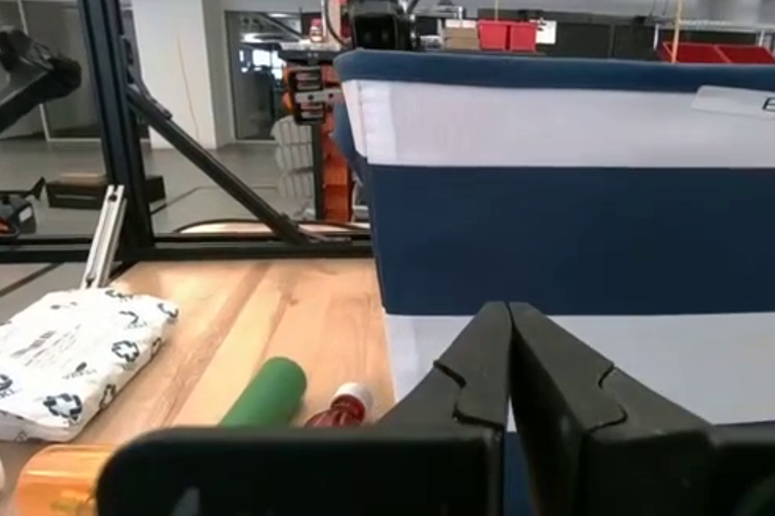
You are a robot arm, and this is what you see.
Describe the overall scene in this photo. A dark gripper is in the foreground above a light wooden work surface, with a large blue-and-white striped fabric container on the right. A white printed package, a green item, a red item with a white cap and an orange translucent item are on the left and near the gripper. Behind them is a black metal frame and an indoor workspace with robotic equipment and red bins.
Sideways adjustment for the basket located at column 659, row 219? right 67 mm
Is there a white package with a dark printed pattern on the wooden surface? Yes, a white package with dark printed symbols lies on the left side.
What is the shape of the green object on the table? Cylindrical, with a rounded end
